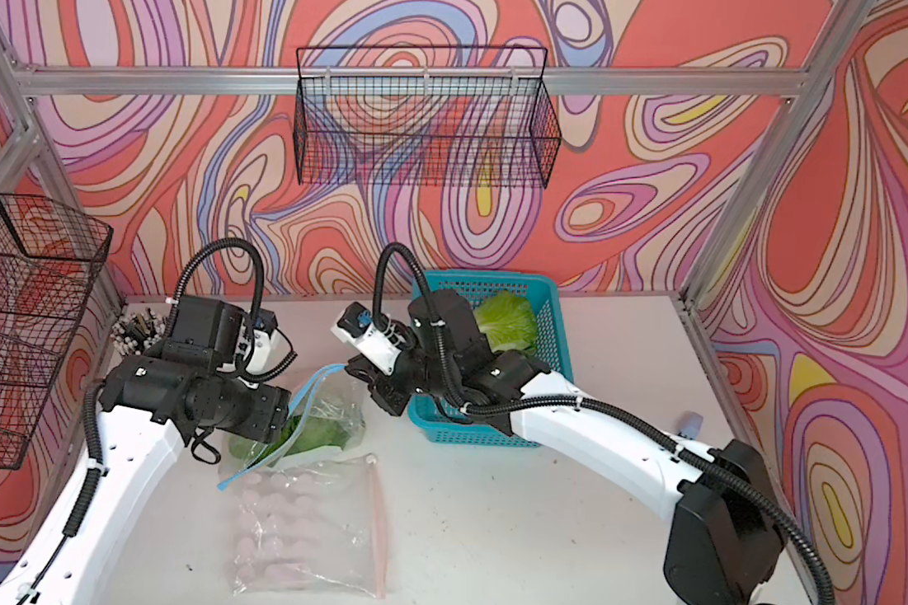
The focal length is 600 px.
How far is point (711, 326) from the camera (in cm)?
122.0
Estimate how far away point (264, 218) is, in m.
1.12
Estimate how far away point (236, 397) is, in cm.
64.3
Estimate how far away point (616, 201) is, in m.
1.11
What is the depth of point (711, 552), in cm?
47.0
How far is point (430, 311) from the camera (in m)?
0.63
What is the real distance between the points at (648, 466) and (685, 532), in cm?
5.9
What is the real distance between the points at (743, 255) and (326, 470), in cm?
84.8
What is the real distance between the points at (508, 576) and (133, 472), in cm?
59.8
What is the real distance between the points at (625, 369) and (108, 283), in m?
1.01
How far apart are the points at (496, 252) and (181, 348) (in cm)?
76.8
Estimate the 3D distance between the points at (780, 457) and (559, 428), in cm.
68.4
